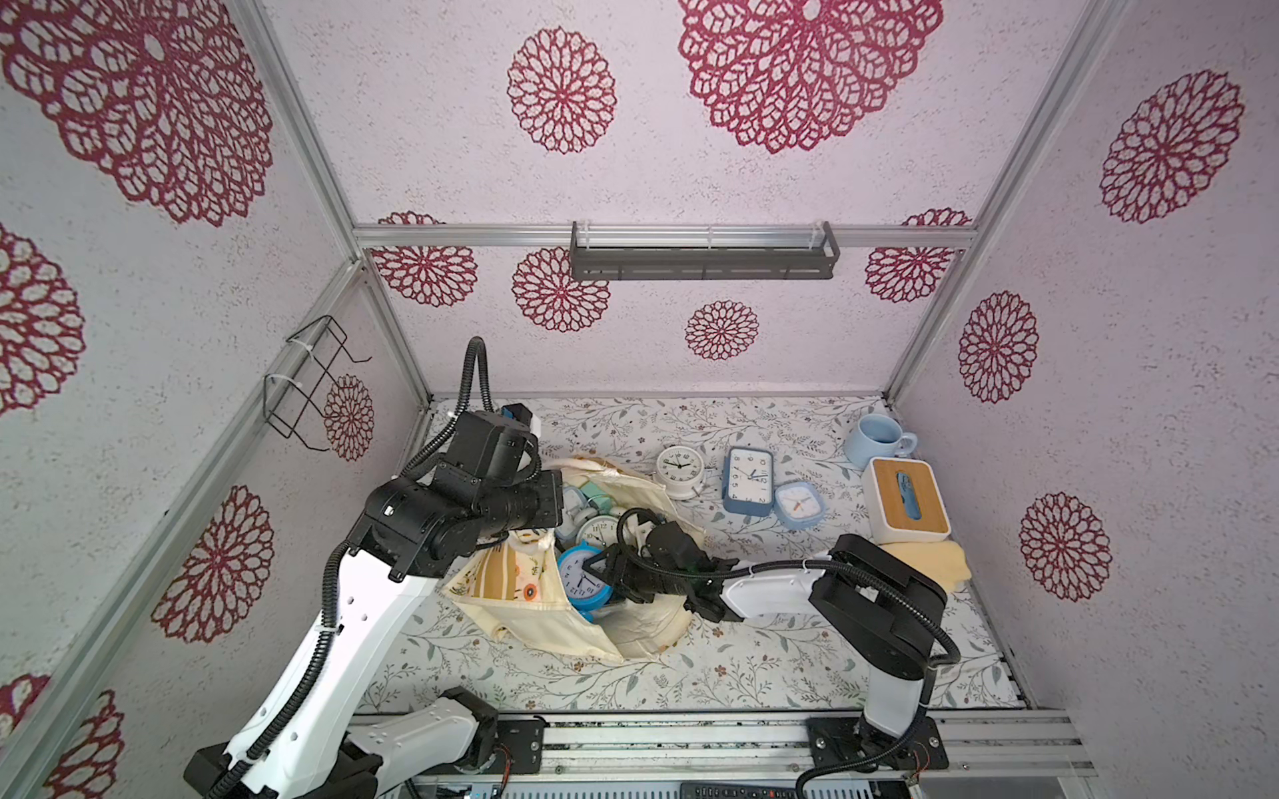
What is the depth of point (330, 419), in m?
0.910
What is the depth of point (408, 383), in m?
1.206
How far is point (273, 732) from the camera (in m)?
0.367
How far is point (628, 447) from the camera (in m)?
1.137
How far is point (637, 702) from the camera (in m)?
0.798
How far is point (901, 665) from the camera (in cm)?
49.2
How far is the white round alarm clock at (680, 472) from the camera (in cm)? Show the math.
Physical size ~ 11.8 cm
Opposite edges: (680, 445), (680, 498)
Size in pixels = 498 - 445 = 53 px
Focal length ~ 500 px
Depth = focal length * physical size / size in pixels = 500 * 11.8 / 53 = 111.3 cm
